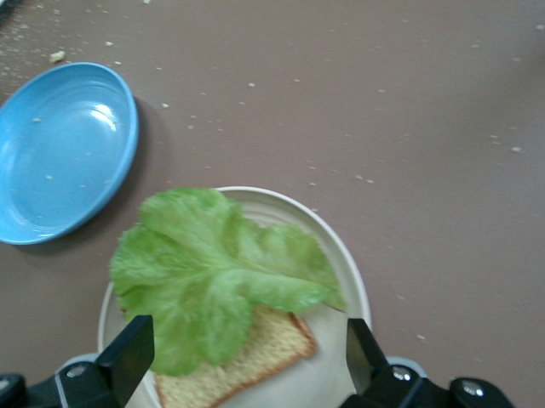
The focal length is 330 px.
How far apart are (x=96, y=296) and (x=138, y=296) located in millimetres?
87

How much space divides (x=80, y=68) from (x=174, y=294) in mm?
287

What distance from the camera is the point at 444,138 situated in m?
0.252

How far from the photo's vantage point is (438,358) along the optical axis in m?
0.210

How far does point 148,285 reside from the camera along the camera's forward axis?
23.1cm

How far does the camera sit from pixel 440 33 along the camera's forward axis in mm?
282

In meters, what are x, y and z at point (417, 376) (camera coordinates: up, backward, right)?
(-0.054, -0.102, 0.045)

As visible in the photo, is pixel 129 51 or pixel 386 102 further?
pixel 129 51

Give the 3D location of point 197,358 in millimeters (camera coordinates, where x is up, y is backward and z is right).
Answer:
(-98, -211, -50)

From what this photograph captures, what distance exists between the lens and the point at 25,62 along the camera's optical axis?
1.409 feet

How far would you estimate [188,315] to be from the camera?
21.6 centimetres

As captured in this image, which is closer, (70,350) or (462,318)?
(462,318)

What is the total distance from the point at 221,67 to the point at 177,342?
261mm

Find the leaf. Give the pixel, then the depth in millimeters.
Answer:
(209,273), 222 millimeters

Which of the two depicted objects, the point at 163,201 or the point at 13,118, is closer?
the point at 163,201

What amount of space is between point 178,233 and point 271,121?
0.439 ft

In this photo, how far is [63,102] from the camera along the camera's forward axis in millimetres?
372

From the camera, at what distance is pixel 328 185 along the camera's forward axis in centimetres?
26.6
